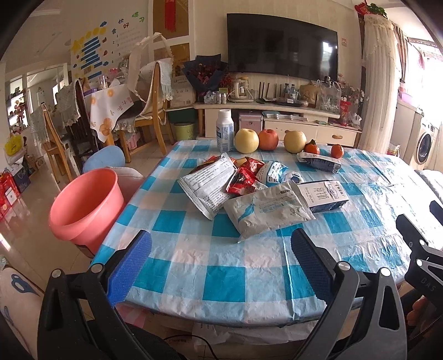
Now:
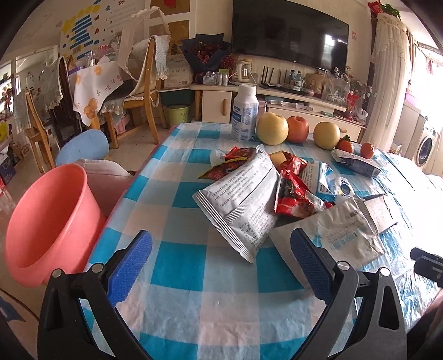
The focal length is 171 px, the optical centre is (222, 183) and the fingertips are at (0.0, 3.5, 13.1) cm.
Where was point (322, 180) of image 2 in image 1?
[270, 174]
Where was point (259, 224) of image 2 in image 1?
[215, 197]
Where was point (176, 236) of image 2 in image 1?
[169, 207]
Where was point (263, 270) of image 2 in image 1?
[217, 224]
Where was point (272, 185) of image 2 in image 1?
[228, 176]
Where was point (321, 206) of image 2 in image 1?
[262, 188]
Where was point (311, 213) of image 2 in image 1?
[251, 192]
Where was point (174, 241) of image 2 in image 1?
[168, 209]
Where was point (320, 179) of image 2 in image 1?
[269, 173]
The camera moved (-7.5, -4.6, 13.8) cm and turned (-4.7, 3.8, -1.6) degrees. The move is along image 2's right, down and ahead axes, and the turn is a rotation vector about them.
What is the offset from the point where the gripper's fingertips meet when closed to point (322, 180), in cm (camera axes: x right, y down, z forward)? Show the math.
Match in image 1: (270, 174)
Lens distortion: too large to triangulate
Estimated depth ≈ 24.5 cm
Right of the camera ≈ 16.2 cm
Down from the camera ≈ -0.4 cm
Offset = (right, down, depth) - fingertips = (16.2, -0.4, 24.5) - (0.0, 3.5, 13.1) = (16.2, -3.9, 11.4) cm
Between the fingers? no
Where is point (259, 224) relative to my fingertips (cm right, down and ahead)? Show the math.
Match in image 1: (215, 197)
Lens distortion: small
Corrected for the turn = (215, 197) rotated by (4.7, -3.8, 1.6) degrees = (203, 183)
Parallax in x = 203 - 259 = -56 px
Pixels from centre = 203 - 222 = -19 px
Depth = (focal length * move right - pixels from centre * move ahead) / parallax = (171 * (-7.5) - (-19) * 13.8) / (-56) = (-1282.5 - (-262.2)) / (-56) = -1020.3 / (-56) = 18.2 cm
Right of the camera = (x - centre x) * depth / focal length = (259 - 222) * 18.2 / 171 = 3.9 cm
Down from the camera = (y - centre y) * depth / focal length = (224 - 183) * 18.2 / 171 = 4.4 cm
Offset = (right, down, depth) - fingertips = (3.9, 4.4, 18.2) - (0.0, 3.5, 13.1) = (3.9, 0.9, 5.1) cm
Between the fingers? no
